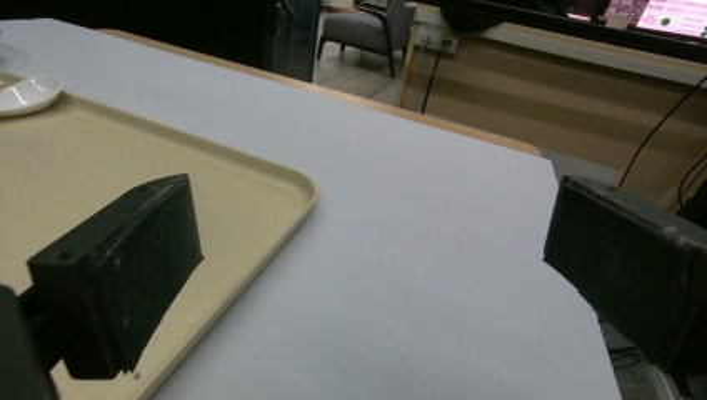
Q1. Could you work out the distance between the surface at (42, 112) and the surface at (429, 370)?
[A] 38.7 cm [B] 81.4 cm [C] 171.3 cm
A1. [A]

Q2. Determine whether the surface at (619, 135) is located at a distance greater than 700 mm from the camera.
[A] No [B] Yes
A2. [B]

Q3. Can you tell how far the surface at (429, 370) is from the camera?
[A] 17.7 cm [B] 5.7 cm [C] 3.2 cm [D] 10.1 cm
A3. [A]

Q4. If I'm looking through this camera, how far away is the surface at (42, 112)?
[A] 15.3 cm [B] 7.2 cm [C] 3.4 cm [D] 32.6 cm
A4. [D]

